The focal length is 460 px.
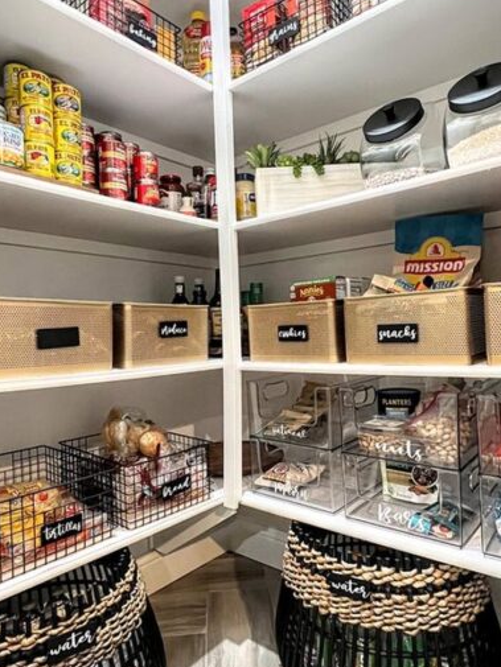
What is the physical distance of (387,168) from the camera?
3.47ft

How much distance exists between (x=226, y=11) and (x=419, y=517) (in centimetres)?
138

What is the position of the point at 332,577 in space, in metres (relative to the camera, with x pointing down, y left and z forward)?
(0.57, -0.19, 1.05)

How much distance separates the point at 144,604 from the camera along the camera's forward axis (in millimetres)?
1094

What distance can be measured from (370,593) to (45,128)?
4.11 feet

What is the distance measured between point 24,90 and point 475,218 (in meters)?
1.10

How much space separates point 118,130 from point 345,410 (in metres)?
1.12

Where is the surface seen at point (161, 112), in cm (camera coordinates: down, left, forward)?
(-65, 26, 136)

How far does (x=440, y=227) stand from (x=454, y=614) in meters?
0.92

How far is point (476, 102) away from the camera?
912mm

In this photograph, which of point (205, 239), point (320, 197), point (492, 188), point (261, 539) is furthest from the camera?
point (261, 539)

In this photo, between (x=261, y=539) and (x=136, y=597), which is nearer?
(x=136, y=597)

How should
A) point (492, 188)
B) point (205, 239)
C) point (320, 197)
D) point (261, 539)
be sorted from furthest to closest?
point (261, 539), point (205, 239), point (320, 197), point (492, 188)

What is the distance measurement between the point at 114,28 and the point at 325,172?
61 cm

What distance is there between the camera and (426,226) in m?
1.22

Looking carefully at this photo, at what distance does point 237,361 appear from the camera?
1.27 meters

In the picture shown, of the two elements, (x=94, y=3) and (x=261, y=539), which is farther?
(x=261, y=539)

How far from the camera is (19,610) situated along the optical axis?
102 centimetres

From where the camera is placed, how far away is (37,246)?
132cm

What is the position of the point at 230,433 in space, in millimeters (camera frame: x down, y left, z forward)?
(283, 55, 1269)

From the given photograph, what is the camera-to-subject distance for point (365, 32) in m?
1.04

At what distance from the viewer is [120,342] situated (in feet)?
3.67
